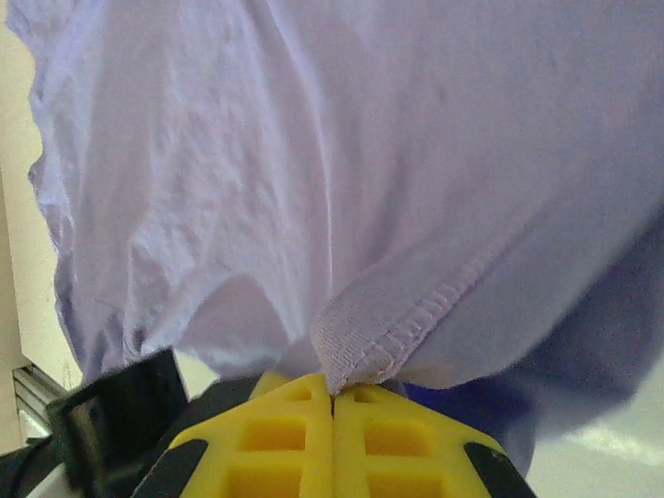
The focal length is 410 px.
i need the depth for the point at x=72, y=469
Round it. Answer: 15cm
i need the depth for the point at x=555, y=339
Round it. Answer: 15cm
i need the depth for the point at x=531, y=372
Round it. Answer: 16cm
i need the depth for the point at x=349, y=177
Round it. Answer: 21cm
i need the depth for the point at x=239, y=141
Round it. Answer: 26cm
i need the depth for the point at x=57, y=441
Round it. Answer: 15cm
